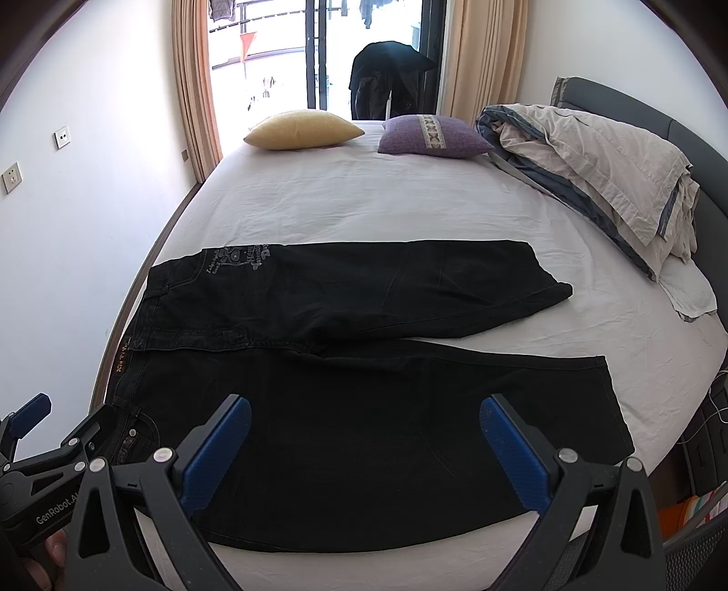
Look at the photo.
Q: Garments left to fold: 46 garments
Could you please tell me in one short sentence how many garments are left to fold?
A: There are 46 garments left to fold.
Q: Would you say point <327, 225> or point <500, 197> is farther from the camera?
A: Point <500, 197>.
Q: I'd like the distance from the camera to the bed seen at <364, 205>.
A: 62.8 centimetres.
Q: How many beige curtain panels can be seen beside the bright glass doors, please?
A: Two curtain panels.
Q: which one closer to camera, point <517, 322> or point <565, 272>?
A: Point <517, 322>.
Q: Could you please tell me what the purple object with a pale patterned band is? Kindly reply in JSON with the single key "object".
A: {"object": "pillow"}
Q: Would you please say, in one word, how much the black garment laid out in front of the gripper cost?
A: Unknown
